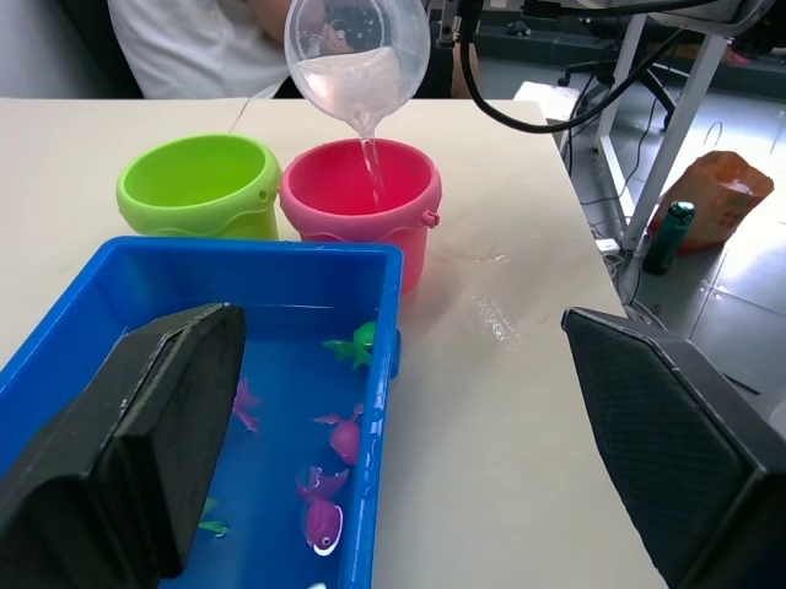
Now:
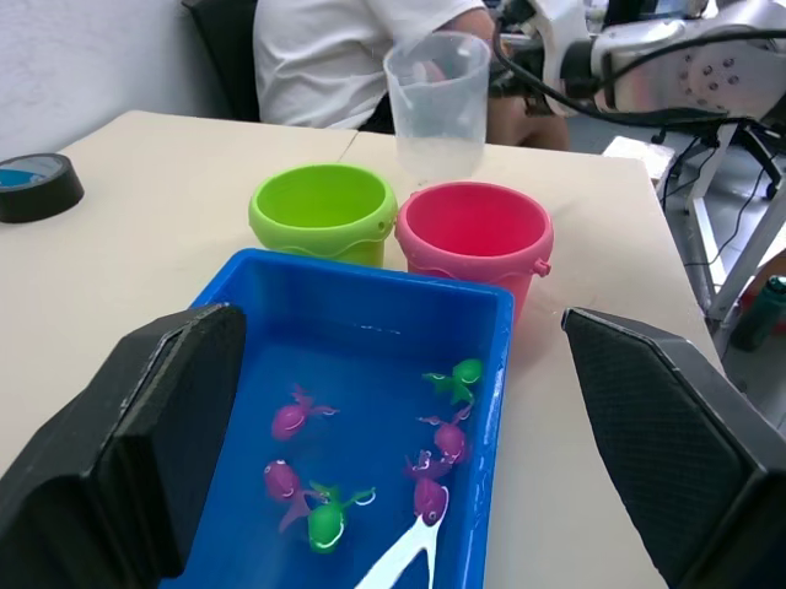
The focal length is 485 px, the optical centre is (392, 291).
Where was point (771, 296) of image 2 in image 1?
[673, 221]
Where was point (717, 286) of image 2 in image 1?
[628, 218]
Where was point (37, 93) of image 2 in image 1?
out of view
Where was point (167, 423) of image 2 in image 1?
on the gripper
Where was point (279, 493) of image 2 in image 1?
hidden
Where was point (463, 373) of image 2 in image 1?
[364, 336]
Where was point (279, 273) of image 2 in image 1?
[155, 258]
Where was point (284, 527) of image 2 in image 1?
hidden
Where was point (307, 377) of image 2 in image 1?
hidden
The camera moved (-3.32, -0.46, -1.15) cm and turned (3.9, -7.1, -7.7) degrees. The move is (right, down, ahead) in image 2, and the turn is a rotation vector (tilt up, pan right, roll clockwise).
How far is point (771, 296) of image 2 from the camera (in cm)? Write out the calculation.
Match in image 1: (673, 221)
Lens distortion: small
Corrected for the turn = (673, 221) rotated by (-3.9, 7.1, 7.7) degrees = (763, 295)
Parallax in x = 763 - 771 = -8 px, too small to triangulate
Depth: about 118.9 cm
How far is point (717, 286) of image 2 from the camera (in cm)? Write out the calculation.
Match in image 1: (628, 218)
Lens distortion: small
Corrected for the turn = (628, 218) rotated by (-3.9, 7.1, 7.7) degrees = (712, 286)
Parallax in x = 712 - 717 = -5 px, too small to triangulate
Depth: about 140.7 cm
